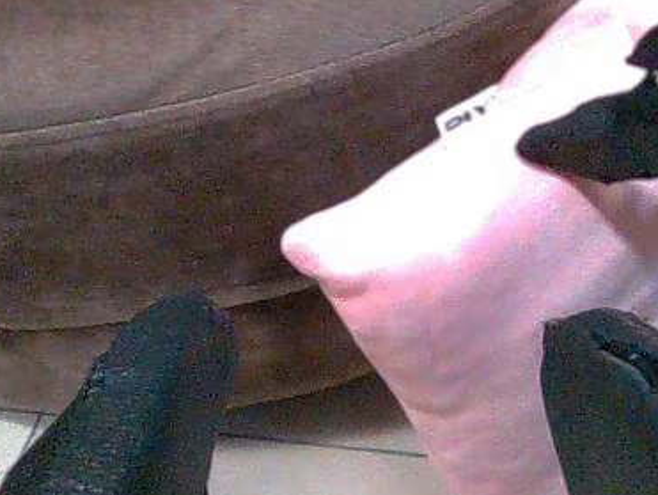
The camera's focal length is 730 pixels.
At what distance from the camera does point (x=438, y=227) appear?
A: 138 millimetres
B: 280 millimetres
C: 565 millimetres
B

Tell me which of point (x=587, y=430) and point (x=501, y=47) is more distant from the lens.
A: point (x=587, y=430)
B: point (x=501, y=47)
B

Can you estimate how far point (x=438, y=227) is from point (x=242, y=172)?
A: 258 millimetres
B: 120 millimetres
C: 176 millimetres
B

What's the spatial distance between point (x=116, y=476) and point (x=501, y=47)?
A: 167 millimetres
B: 339 millimetres
B

Camera distance of point (x=116, y=476)?
A: 129 millimetres
B: 61 millimetres
C: 14 millimetres
D: 29 millimetres
B

Tell me the distance between the camera and point (x=242, y=172).
A: 359 millimetres
B: 219 millimetres
A

Which is at a greater distance from the camera, point (x=304, y=268) or point (x=6, y=212)?
A: point (x=304, y=268)
B: point (x=6, y=212)
B

